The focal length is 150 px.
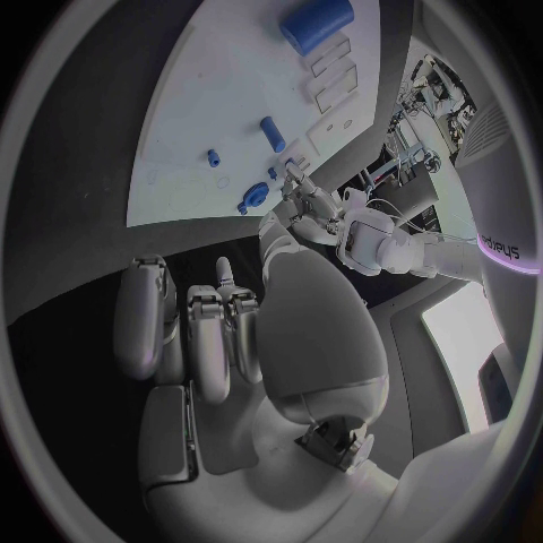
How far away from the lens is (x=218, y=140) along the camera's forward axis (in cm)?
14.2

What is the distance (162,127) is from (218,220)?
0.837ft

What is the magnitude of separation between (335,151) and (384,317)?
268.3 centimetres

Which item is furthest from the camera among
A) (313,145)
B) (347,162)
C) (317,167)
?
(347,162)

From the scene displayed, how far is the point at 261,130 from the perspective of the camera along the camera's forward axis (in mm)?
162

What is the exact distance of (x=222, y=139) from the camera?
5.65 inches

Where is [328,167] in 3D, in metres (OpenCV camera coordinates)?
(0.188, -0.255, 0.406)

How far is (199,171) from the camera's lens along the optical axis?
0.585 feet

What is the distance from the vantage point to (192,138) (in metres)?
0.120

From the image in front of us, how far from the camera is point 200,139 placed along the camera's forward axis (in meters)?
0.127

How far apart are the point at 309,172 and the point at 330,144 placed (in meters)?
0.092

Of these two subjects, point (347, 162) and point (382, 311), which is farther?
point (382, 311)

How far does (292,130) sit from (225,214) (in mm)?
202

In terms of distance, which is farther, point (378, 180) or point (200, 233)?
point (378, 180)

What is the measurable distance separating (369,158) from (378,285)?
2711 millimetres

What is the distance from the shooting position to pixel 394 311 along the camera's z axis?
1995 mm

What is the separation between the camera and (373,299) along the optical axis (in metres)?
2.518

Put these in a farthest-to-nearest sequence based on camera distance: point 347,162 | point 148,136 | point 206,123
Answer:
point 347,162 > point 206,123 > point 148,136

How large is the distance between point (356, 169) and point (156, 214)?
2.343 feet

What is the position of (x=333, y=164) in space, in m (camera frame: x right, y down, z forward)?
(0.202, -0.263, 0.399)

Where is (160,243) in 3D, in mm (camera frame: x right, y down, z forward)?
(-221, -45, 264)

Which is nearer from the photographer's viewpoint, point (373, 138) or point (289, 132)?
point (289, 132)

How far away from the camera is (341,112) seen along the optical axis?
7.34 inches
